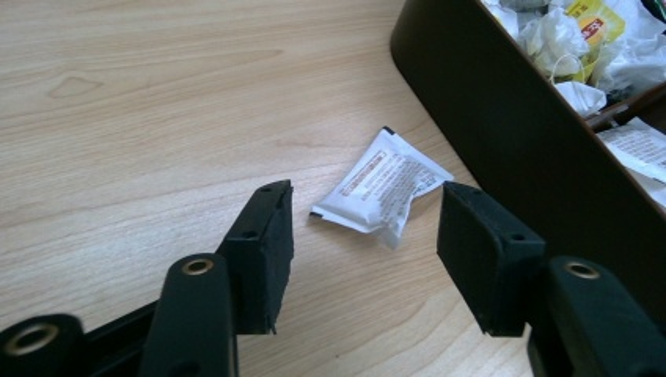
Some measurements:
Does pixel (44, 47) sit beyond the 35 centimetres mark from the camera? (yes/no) no
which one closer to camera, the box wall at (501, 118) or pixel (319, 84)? the box wall at (501, 118)
